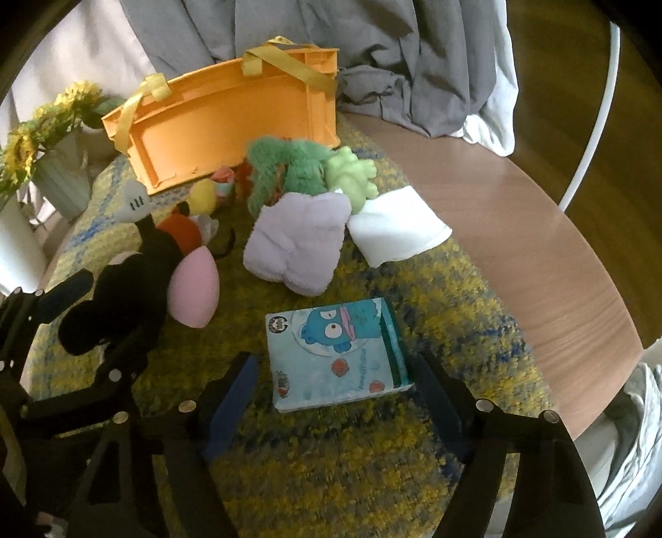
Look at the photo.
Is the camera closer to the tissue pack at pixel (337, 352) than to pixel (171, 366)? yes
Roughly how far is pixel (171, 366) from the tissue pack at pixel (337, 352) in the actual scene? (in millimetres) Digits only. 117
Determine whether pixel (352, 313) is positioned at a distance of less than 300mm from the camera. yes
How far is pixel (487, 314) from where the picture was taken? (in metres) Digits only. 0.160
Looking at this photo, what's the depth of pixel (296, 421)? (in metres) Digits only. 0.127
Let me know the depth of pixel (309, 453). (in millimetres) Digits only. 115
